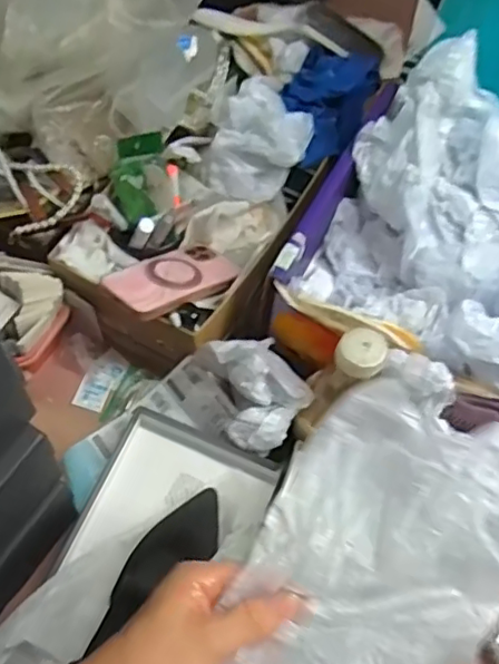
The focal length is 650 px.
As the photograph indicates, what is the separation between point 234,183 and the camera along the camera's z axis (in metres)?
0.736

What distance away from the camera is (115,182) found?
712 mm

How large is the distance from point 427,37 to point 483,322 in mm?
313

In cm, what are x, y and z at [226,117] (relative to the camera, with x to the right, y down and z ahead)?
(-2.6, -22.5, 72.1)

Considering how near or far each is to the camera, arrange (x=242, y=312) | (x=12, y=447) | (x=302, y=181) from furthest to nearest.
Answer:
(x=302, y=181) → (x=242, y=312) → (x=12, y=447)

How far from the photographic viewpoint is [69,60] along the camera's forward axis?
71.8 centimetres

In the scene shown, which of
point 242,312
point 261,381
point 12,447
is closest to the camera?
point 12,447

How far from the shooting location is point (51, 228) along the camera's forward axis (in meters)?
0.675

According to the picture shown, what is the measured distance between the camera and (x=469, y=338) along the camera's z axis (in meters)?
0.548

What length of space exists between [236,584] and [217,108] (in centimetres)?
53.8

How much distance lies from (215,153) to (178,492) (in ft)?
1.200

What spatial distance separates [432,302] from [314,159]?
22.3 cm

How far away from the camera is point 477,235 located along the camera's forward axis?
2.179 ft

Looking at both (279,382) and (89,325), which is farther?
(89,325)

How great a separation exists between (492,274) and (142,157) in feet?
1.203

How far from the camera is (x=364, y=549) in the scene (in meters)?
0.360

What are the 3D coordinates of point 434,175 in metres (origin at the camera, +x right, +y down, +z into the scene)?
(0.182, -0.152, 0.687)

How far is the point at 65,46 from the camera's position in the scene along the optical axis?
0.716 m

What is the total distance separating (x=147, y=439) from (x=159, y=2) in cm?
47.1

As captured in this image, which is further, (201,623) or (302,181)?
(302,181)

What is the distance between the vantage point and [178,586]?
352 millimetres

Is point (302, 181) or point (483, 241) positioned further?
point (302, 181)

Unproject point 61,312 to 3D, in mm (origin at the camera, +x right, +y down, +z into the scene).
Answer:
(-206, -21, 699)
